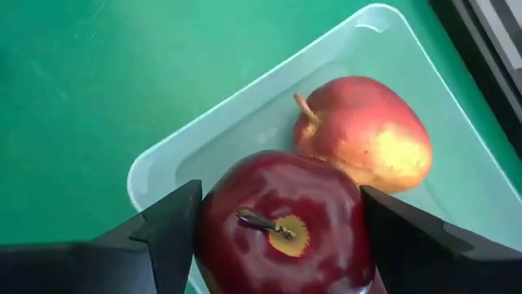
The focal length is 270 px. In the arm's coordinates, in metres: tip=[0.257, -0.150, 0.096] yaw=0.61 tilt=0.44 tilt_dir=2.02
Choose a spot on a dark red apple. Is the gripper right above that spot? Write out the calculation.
Dark red apple: pixel (280, 224)
Where the gripper would land: (285, 193)
Offset right in the picture ≈ -0.006 m
Offset up in the picture ≈ -0.007 m
Picture right, in the arm's axes = (cos(yaw), sin(yaw)) = (cos(0.61), sin(0.61)) = (0.820, 0.573)
Picture up, in the arm's axes = (-sin(yaw), cos(yaw)) = (-0.573, 0.820)
Move = offset right × picture right + offset up × picture up = -0.006 × (0.820, 0.573) + (-0.007) × (-0.573, 0.820) = (-0.001, -0.009) m
Target = tip + move = (0.257, -0.150) + (-0.001, -0.009) = (0.256, -0.159) m
Length of the move = √((-0.001)² + (-0.009)²) = 0.009 m
Lined up (within 0.02 m)? 0.009 < 0.02, so yes
